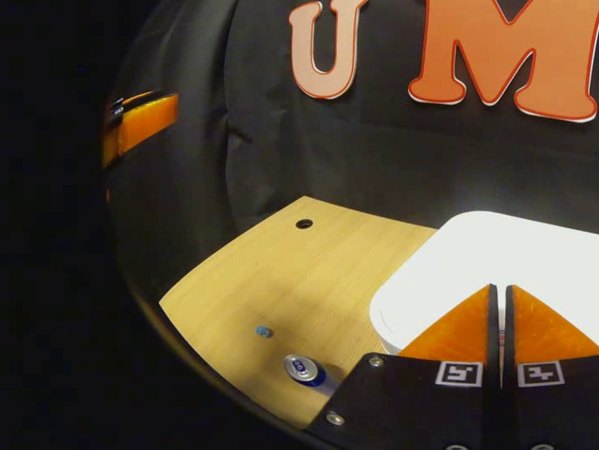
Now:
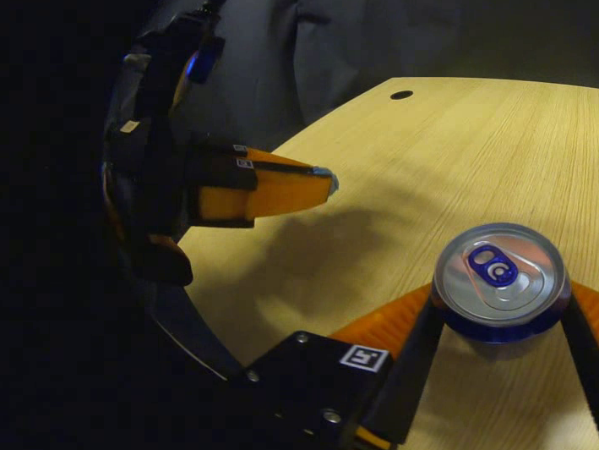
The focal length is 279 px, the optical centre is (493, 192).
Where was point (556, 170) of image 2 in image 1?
[364, 338]
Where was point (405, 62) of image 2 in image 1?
[311, 184]
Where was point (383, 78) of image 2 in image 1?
[295, 196]
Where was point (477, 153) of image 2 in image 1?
[321, 313]
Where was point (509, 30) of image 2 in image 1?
[380, 182]
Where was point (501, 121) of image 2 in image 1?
[348, 282]
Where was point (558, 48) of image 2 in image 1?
[419, 203]
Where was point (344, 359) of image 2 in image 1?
on the gripper
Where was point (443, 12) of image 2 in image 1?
[332, 156]
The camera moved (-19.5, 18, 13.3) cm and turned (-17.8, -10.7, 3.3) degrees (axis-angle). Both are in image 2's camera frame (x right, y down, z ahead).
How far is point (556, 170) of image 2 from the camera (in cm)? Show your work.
Same point in image 1: (364, 338)
Lens distortion: too large to triangulate
Estimated depth ≈ 32.2 cm
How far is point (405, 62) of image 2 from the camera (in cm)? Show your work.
Same point in image 1: (311, 184)
Lens distortion: too large to triangulate
Estimated depth ≈ 65.1 cm
